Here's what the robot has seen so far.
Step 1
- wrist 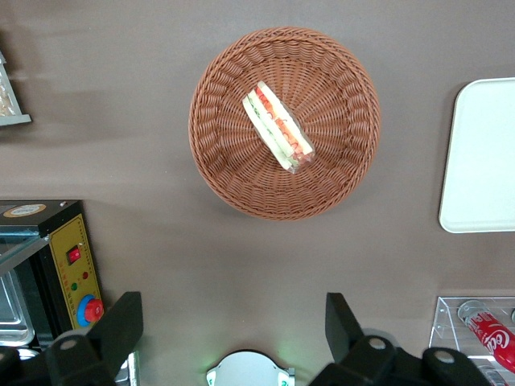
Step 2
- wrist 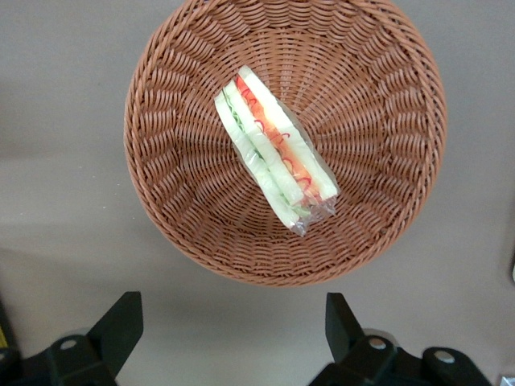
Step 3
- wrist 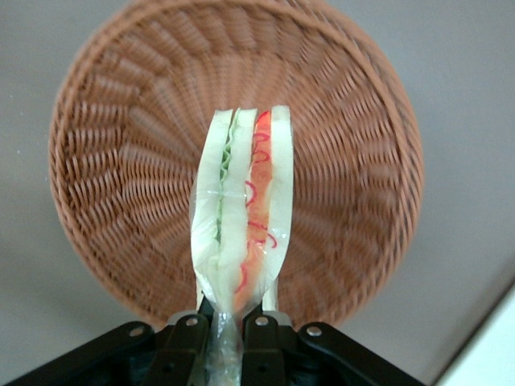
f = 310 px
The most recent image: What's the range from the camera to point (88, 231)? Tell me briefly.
The depth of point (88, 231) is 27.4 cm.
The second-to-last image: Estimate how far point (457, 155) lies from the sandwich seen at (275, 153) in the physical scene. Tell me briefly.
Measured point to point, the sandwich seen at (275, 153) and point (457, 155) are 22.6 cm apart.
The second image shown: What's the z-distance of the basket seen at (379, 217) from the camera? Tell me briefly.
The distance from the camera to the basket seen at (379, 217) is 32.6 cm.
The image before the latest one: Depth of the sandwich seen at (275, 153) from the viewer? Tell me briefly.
The sandwich seen at (275, 153) lies at roughly 24.0 cm from the camera.
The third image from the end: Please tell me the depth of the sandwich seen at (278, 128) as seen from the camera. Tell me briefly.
The sandwich seen at (278, 128) sits 43.6 cm from the camera.
